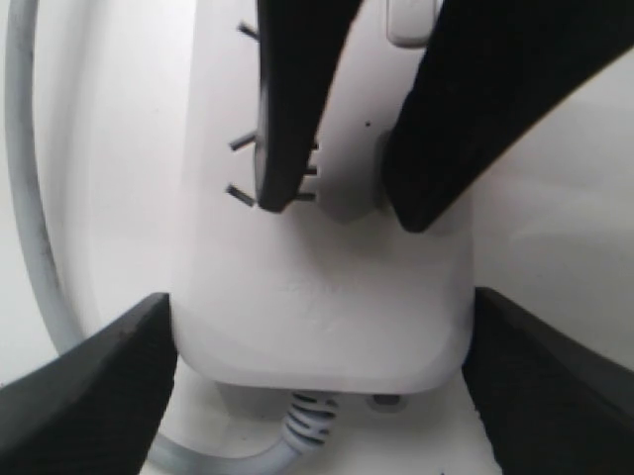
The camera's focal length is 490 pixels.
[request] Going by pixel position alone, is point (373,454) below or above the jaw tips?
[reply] Point (373,454) appears below the jaw tips in the picture.
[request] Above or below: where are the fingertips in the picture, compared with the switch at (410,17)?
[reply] In the picture, the fingertips are below the switch at (410,17).
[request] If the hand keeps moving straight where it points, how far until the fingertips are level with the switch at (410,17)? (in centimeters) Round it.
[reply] 3 centimeters in the pointing direction.
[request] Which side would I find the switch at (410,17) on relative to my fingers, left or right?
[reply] right
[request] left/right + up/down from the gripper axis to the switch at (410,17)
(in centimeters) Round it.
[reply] It's 2 centimeters to the right and 8 centimeters up in the gripper's frame.
